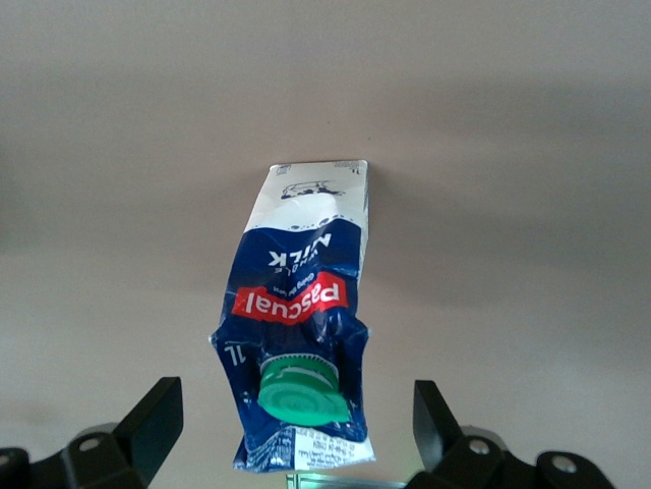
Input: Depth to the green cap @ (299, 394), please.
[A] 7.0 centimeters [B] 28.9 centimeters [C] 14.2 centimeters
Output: C
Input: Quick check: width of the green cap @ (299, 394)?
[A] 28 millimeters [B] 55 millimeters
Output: A
